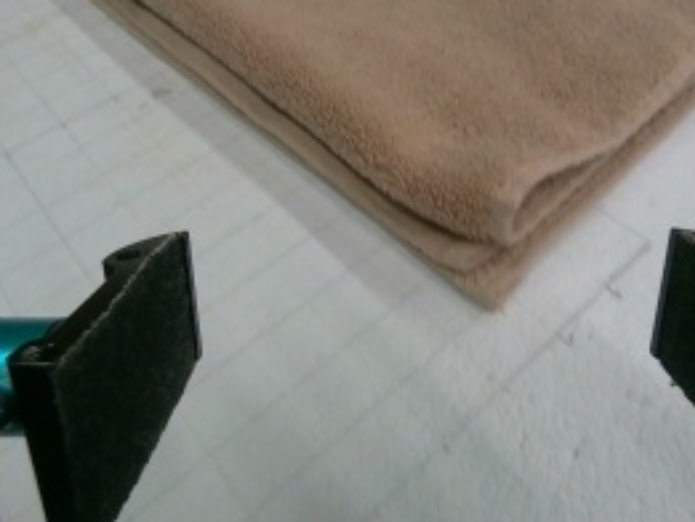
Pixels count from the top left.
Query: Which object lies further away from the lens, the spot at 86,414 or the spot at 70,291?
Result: The spot at 70,291.
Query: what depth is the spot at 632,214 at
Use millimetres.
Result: I'd say 188 mm.
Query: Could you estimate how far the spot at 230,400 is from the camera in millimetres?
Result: 162 mm from the camera.
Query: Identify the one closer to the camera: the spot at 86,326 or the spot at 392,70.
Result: That would be the spot at 86,326.
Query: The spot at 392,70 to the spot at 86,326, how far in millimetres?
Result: Approximately 157 mm.
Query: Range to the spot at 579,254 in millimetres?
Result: I'd say 180 mm.
